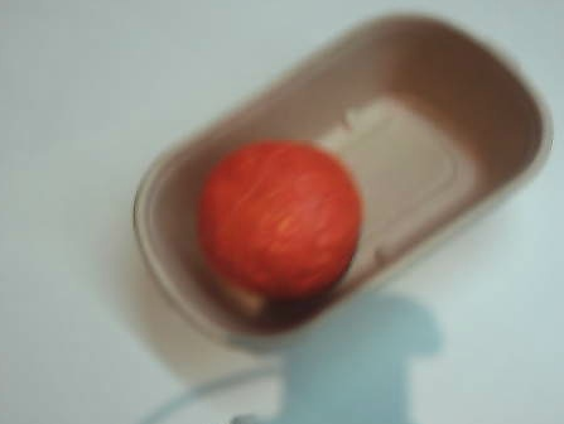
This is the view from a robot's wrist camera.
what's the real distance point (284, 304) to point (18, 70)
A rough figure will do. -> 240 mm.
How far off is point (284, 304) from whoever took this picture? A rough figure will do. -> 281 mm.
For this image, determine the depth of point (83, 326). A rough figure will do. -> 299 mm.
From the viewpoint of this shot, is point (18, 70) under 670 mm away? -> Yes.
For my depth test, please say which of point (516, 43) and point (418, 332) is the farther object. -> Point (516, 43).
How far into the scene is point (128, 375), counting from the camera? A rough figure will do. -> 286 mm.
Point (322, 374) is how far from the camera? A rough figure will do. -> 273 mm.
